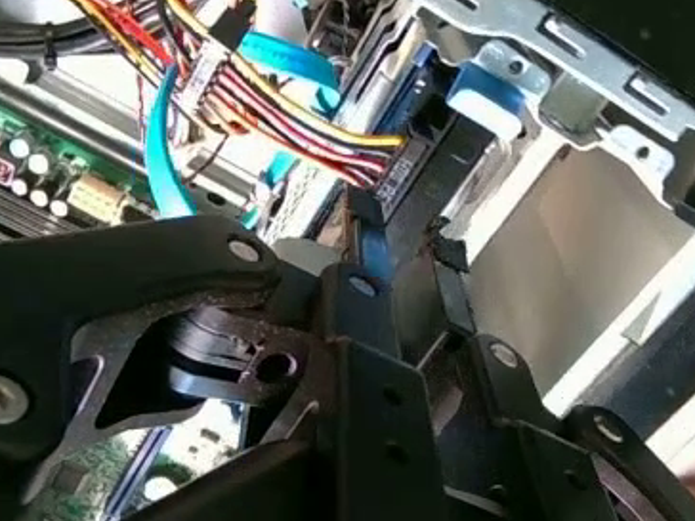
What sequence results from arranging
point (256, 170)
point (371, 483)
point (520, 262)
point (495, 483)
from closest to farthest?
point (371, 483), point (495, 483), point (520, 262), point (256, 170)

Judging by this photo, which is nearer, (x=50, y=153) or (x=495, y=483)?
(x=495, y=483)

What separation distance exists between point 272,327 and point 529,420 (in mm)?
41

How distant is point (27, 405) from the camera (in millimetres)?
69

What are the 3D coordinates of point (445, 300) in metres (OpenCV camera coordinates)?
(0.018, 0.007, 0.139)

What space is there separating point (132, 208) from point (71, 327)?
26.1cm

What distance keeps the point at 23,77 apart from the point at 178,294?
26.1cm

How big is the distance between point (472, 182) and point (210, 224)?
0.089m

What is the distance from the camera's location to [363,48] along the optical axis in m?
0.256

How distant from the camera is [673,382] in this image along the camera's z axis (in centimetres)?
18.2

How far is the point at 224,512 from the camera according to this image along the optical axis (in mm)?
73

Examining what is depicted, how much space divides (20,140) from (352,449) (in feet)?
0.929

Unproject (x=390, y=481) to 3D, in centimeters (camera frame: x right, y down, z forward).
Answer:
(0.4, 2.3, 7.7)

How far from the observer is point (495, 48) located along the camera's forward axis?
0.163 meters

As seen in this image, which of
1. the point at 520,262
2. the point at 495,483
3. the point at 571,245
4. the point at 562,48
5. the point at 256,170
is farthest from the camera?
the point at 256,170

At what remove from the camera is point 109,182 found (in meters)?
0.331

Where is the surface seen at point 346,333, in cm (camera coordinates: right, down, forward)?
(0.0, 1.0, 10.5)

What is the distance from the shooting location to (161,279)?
0.313 feet

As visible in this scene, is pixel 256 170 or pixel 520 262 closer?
pixel 520 262

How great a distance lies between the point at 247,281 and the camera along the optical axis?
105 millimetres

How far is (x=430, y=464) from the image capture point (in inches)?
3.28

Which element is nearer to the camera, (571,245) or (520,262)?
(571,245)

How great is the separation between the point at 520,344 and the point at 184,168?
6.36 inches
